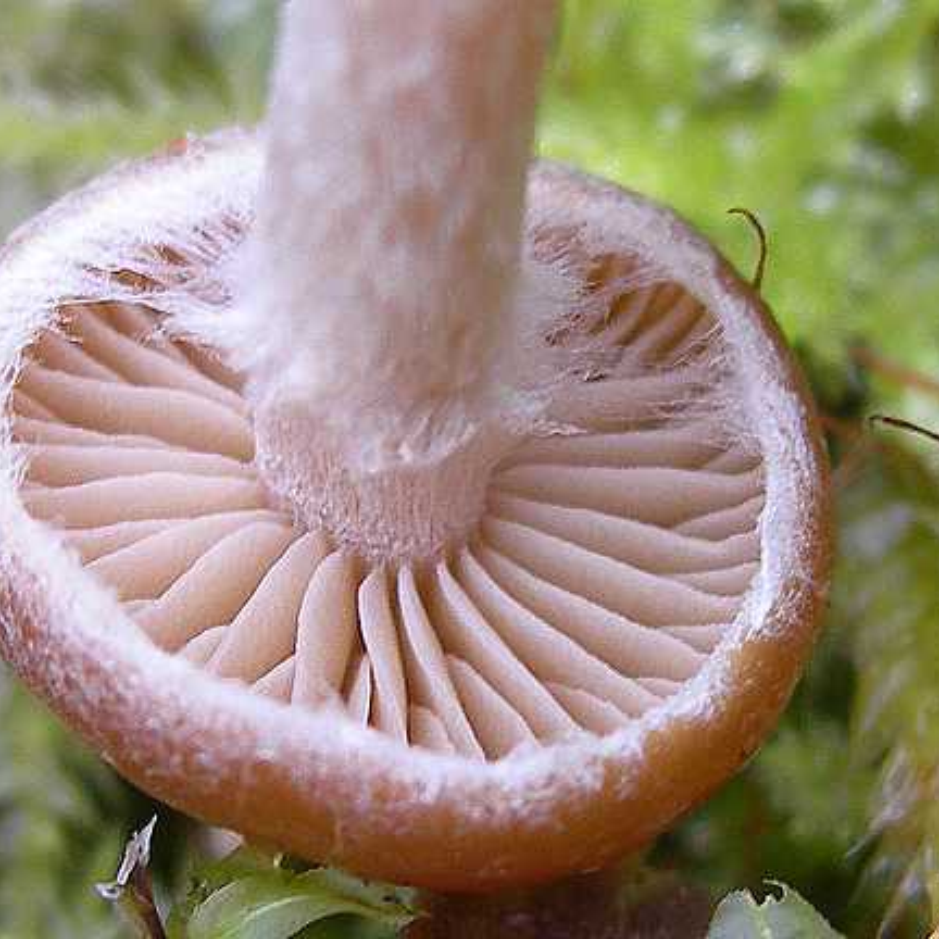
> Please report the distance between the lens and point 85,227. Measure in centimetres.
6.4 cm
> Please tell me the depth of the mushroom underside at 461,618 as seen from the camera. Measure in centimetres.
6.4 cm
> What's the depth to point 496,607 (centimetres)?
6.5 cm
